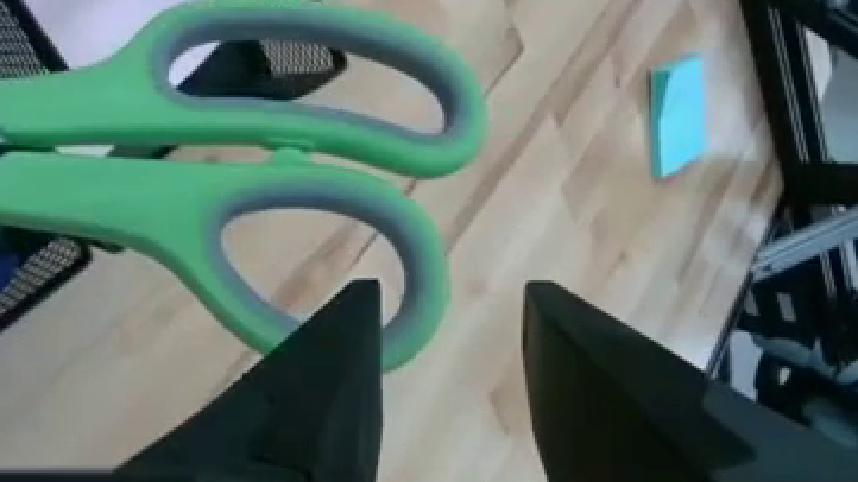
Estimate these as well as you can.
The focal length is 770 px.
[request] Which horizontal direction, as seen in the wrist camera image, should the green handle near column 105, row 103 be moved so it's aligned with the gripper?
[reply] right
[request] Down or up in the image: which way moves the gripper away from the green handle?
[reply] down
